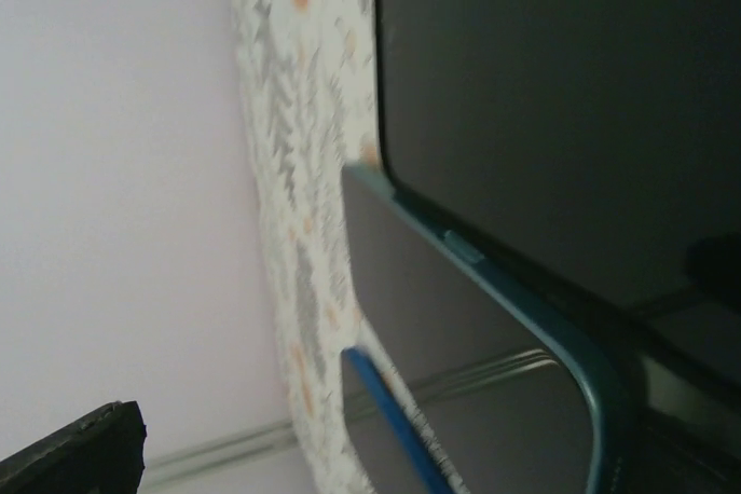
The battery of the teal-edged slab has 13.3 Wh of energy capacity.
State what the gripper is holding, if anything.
Nothing visible
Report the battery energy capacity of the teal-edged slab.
The battery's energy capacity is 13.3 Wh.
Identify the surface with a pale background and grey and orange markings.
Patterned fabric or covering
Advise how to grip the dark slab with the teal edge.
Gently by its edges, avoiding the glossy face
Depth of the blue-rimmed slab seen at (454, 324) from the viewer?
Its depth is about 5.3 inches.
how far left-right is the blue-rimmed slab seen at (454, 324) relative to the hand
Close to 1.1 inches to the right.
